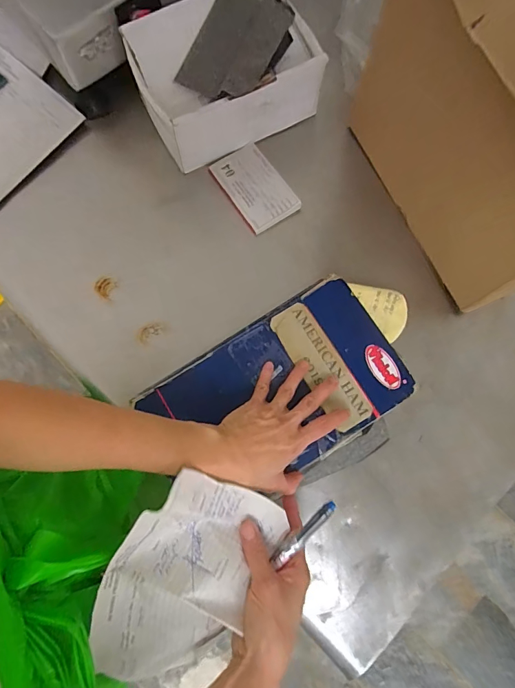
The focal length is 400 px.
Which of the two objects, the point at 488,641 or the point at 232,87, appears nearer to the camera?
the point at 232,87

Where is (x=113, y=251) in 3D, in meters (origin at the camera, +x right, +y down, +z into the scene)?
(-0.184, -0.119, 0.510)

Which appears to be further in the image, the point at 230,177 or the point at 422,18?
the point at 230,177

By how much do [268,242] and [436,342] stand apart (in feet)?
0.786

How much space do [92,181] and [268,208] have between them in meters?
0.238

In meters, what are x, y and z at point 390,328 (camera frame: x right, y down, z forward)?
(0.149, -0.017, 0.446)

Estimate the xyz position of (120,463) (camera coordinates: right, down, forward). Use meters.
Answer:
(-0.108, 0.095, 0.315)

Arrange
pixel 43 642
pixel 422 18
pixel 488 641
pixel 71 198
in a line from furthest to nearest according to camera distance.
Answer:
pixel 488 641 → pixel 71 198 → pixel 422 18 → pixel 43 642

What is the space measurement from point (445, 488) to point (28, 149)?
0.648 m

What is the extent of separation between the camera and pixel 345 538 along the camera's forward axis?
16.91 inches

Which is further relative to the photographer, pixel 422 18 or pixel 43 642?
pixel 422 18

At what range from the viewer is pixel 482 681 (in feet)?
3.418

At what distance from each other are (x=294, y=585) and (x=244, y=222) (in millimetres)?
399

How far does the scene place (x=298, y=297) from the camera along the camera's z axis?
452mm

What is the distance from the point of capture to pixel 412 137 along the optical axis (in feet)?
1.601

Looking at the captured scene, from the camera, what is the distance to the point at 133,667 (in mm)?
337

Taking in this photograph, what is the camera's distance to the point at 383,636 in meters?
0.410

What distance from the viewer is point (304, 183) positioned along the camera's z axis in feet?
1.804

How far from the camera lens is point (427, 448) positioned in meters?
0.454

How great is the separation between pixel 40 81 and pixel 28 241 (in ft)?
0.710

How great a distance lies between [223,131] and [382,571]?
53.2 cm

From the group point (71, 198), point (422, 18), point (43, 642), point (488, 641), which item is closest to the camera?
point (43, 642)

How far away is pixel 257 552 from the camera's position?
351 millimetres
